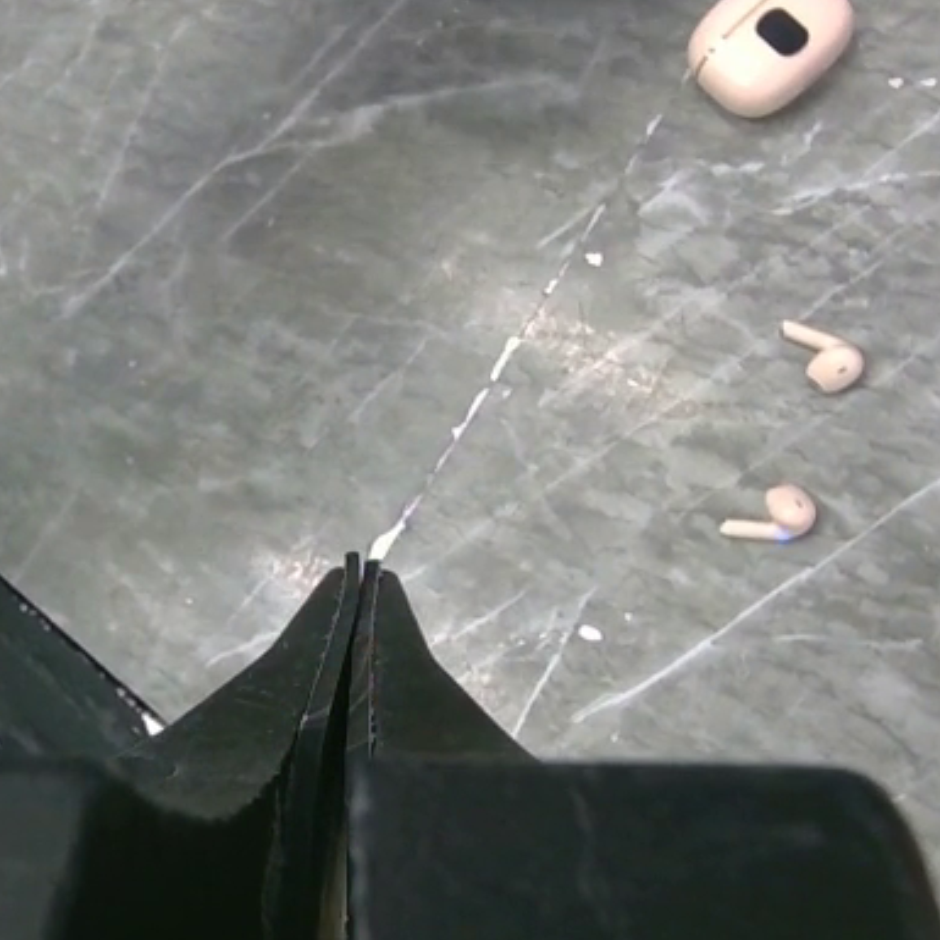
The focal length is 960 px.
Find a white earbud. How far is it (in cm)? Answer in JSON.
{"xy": [794, 511], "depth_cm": 32.4}
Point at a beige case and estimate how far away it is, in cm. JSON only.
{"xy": [765, 42], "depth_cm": 33.5}
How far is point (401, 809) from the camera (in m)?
0.033
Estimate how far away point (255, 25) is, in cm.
43.6
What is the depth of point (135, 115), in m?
0.452
